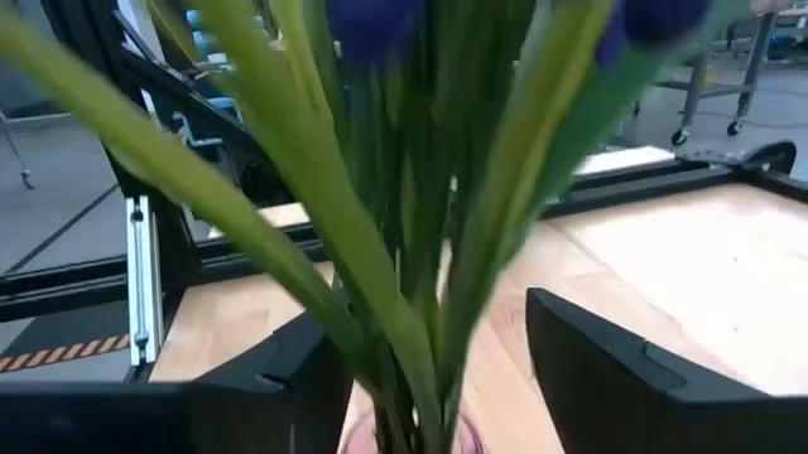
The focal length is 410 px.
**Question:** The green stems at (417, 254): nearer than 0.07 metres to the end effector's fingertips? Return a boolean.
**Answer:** true

